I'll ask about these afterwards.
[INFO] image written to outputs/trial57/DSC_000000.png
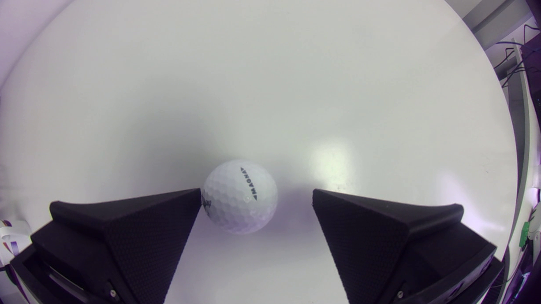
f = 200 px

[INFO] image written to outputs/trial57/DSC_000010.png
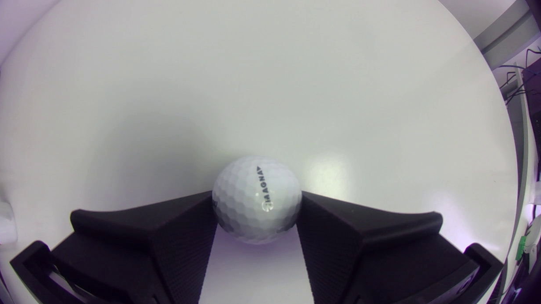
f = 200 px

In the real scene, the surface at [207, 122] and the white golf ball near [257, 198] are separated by 58mm, point to point.
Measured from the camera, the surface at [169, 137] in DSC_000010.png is 120mm away.
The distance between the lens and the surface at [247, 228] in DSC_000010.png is 105mm.
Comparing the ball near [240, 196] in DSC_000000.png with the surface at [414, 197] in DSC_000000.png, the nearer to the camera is the ball near [240, 196] in DSC_000000.png.
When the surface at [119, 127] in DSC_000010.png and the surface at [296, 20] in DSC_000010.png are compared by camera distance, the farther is the surface at [296, 20] in DSC_000010.png.
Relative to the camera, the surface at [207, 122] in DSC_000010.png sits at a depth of 123mm.
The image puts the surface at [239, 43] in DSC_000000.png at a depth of 144mm.
